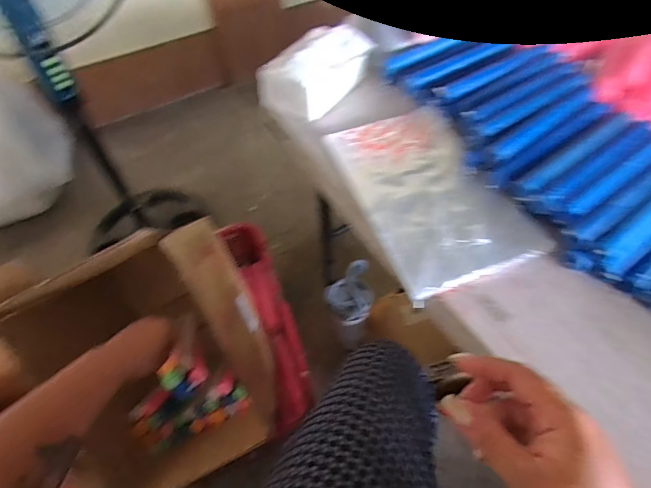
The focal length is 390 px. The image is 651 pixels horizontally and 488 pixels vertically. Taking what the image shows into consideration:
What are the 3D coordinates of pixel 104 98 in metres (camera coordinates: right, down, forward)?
(-0.914, -0.602, 1.598)

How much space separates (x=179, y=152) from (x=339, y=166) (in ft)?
4.770

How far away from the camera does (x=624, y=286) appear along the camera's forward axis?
35.7 centimetres

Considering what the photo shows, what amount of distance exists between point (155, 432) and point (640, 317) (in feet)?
2.527

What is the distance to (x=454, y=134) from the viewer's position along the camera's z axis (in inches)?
19.47

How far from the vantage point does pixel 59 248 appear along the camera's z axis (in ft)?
5.048

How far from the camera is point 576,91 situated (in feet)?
1.622

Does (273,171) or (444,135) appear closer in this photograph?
(444,135)

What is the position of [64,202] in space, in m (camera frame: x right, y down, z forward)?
(-1.027, -0.162, 1.519)

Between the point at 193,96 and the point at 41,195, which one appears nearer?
the point at 41,195

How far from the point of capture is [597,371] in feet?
1.084

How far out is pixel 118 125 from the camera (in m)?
1.674

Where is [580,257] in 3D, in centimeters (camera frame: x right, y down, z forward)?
(24.5, 1.3, 37.1)

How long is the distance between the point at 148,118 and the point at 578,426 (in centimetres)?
188.7

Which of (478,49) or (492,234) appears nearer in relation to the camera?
(492,234)

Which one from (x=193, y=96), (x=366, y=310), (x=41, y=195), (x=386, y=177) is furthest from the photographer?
(x=193, y=96)

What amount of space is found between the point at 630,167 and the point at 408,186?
9.00 inches

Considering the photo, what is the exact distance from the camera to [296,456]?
450 millimetres

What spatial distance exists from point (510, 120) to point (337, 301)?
57.0cm

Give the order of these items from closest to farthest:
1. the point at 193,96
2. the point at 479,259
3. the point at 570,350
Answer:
1. the point at 570,350
2. the point at 479,259
3. the point at 193,96

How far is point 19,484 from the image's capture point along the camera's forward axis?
0.302 m

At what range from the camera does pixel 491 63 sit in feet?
1.783

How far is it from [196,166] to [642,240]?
1698mm
